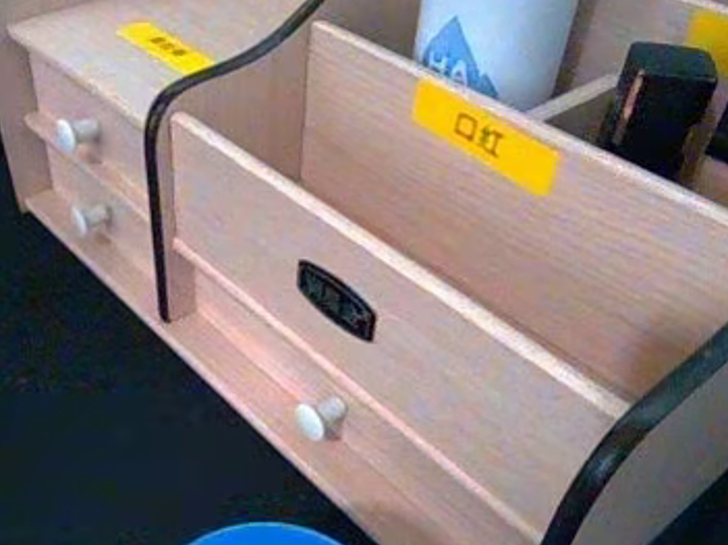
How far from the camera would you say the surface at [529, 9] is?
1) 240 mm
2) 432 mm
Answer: 1) 240 mm
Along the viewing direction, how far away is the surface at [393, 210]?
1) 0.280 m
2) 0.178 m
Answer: 1) 0.280 m
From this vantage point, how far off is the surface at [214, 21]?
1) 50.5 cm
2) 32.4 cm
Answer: 2) 32.4 cm
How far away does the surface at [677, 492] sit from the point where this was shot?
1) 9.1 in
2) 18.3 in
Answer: 1) 9.1 in
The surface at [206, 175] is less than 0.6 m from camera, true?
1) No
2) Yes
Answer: 2) Yes
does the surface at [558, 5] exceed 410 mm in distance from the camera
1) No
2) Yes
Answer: 1) No
